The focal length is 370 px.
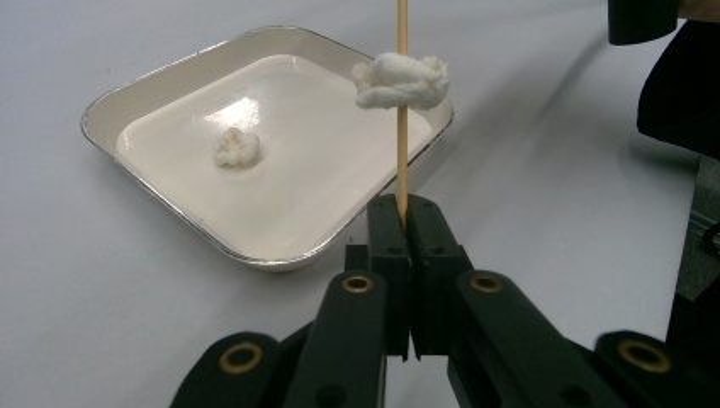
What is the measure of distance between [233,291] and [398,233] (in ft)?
0.288

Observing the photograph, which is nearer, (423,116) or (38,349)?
(38,349)

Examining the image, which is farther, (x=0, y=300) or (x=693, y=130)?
(x=693, y=130)

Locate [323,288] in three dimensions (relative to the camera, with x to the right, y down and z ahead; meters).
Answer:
(-0.015, 0.034, 0.149)

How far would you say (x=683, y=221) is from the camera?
0.185 meters

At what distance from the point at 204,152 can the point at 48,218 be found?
7.2cm

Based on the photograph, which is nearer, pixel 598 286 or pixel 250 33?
pixel 598 286

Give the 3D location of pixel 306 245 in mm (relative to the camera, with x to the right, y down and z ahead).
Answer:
(-23, 18, 160)

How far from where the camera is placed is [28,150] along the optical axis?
0.611 ft

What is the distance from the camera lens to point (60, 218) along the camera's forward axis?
0.161 m

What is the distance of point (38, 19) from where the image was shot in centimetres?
27.3

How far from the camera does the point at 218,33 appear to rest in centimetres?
28.0

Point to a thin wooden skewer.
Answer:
(401,109)

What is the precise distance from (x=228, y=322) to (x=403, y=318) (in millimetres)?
85

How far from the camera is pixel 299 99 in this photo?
0.227 meters

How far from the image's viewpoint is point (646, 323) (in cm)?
14.8

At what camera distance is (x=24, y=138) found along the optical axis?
19.2 cm

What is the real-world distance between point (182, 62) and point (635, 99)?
0.986 ft
